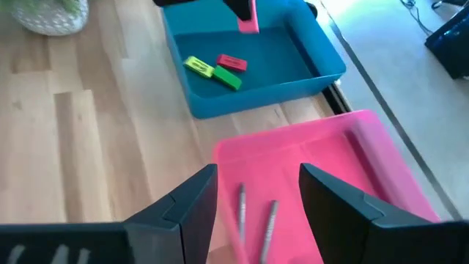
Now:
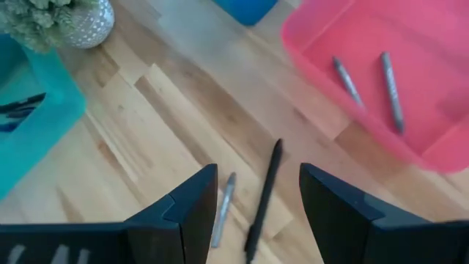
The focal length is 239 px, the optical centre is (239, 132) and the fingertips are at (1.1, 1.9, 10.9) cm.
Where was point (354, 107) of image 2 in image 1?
[236, 235]
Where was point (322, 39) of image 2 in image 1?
[241, 163]
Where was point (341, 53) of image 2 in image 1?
[248, 183]
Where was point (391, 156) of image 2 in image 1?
out of view
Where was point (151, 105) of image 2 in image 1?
[57, 125]
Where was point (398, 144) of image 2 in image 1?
out of view
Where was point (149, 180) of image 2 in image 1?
out of view
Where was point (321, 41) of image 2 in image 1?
[239, 166]
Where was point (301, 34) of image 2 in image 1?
[229, 152]
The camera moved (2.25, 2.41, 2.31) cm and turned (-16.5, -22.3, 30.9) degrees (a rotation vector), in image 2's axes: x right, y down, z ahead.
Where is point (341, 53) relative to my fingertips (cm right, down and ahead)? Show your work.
In image 1: (248, 183)
Lens distortion: small
With the camera's turn undone = (248, 183) rotated by (16.5, 22.3, -30.9) degrees = (352, 78)
Shift in y = 78 - 53 = 25 px
Pixels from centre = 78 - 132 = -54 px
Depth = (focal length * move down - pixels from centre * move ahead) / shift = (239 * 2.41 - (-54) * 2.31) / 25 = (575.99 - (-124.74)) / 25 = 700.73 / 25 = 28.0 cm
Right of the camera ≈ 12.1 cm
Down from the camera ≈ -9.4 cm
From the fingertips = (right, down, depth) - fingertips = (12.1, -9.4, 28.0) - (1.1, 1.9, 10.9) = (11.0, -11.3, 17.1) cm
Between the fingers? no
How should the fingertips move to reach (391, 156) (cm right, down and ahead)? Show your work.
In image 1: out of view, so can't triangulate
Estimated depth ≈ 24.3 cm
Right of the camera ≈ 15.6 cm
Down from the camera ≈ 2.5 cm
From the fingertips = (right, down, depth) - fingertips = (15.6, 2.5, 24.3) - (1.1, 1.9, 10.9) = (14.5, 0.6, 13.4) cm
Between the fingers? no
